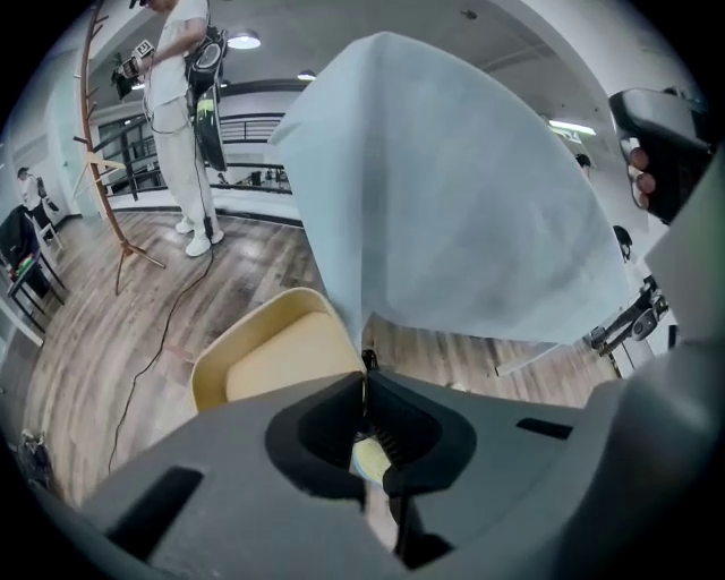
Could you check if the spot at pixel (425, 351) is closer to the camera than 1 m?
yes
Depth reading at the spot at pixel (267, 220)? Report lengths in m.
1.124 m
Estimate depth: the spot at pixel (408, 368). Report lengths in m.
0.641 m
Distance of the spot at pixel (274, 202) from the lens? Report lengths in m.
1.204 m
